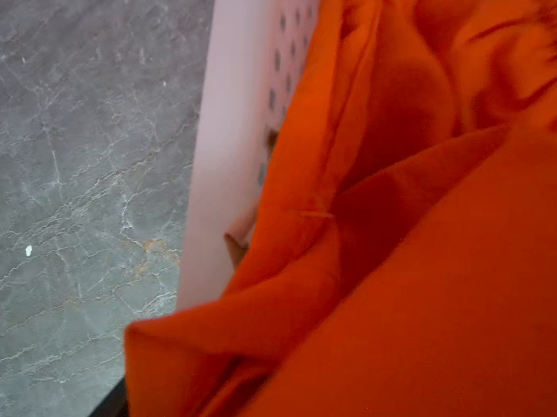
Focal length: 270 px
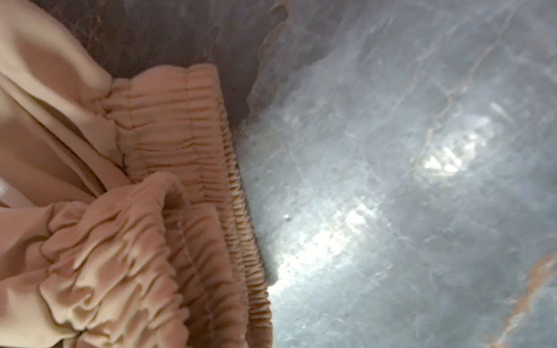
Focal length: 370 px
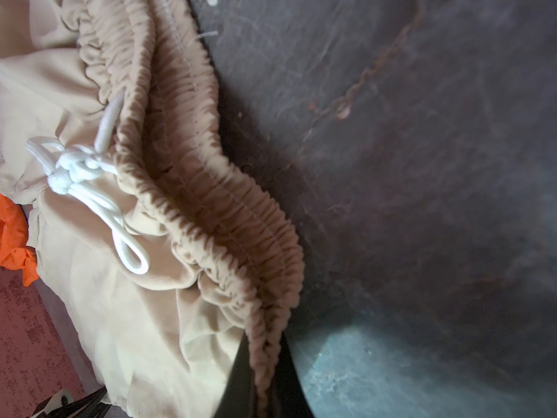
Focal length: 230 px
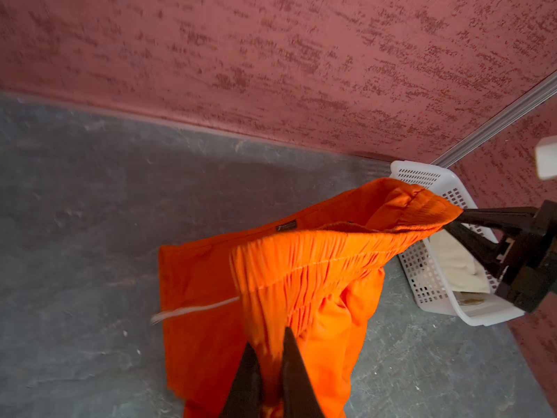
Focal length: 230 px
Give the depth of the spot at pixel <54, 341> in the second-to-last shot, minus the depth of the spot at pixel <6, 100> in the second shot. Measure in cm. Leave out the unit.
49.5
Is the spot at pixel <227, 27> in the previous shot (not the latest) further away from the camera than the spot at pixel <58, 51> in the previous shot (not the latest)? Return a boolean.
False
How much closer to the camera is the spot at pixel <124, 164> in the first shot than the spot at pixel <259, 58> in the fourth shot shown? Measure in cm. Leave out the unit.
26.2
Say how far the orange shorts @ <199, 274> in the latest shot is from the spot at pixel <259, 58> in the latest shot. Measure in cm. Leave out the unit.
37.6
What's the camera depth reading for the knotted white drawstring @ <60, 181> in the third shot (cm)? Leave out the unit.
13.1
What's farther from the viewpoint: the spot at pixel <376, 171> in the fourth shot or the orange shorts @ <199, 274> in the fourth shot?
spot at pixel <376, 171> in the fourth shot
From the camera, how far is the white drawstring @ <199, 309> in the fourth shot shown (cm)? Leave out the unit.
34.1
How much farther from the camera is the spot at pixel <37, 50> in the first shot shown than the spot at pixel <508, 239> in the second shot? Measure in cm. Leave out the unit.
2.5
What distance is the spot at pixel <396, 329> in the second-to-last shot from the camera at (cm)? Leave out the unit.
8.5
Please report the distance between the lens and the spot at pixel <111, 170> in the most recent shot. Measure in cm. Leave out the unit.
39.7
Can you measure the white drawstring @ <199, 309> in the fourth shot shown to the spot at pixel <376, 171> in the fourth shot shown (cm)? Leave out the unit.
61.2
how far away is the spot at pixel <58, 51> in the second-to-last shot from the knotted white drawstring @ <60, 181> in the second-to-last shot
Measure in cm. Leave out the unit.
6.9
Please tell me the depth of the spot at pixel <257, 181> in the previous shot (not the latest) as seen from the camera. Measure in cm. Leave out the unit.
9.7
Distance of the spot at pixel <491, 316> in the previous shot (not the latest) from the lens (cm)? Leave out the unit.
6.9
